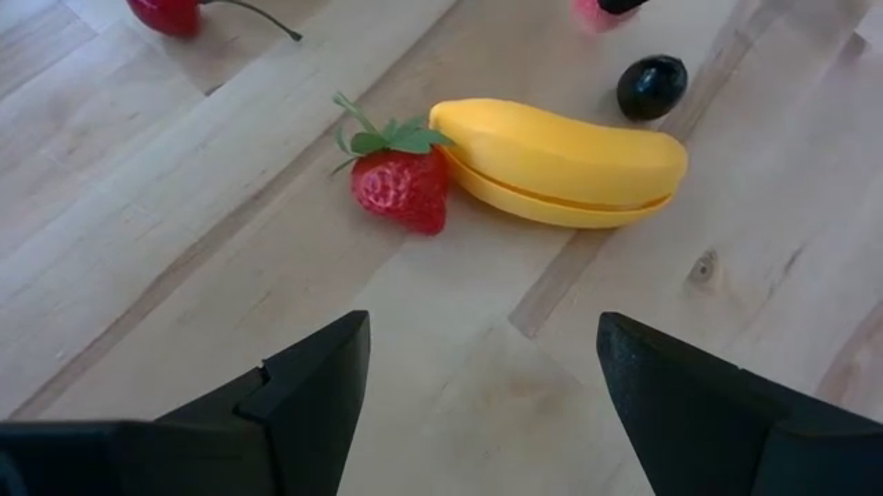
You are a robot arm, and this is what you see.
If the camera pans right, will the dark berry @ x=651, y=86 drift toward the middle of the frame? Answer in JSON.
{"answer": "yes"}
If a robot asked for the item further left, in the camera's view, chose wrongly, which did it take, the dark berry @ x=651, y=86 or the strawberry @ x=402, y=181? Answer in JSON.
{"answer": "the dark berry"}
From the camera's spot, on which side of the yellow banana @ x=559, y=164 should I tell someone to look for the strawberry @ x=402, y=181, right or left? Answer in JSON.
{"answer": "left"}
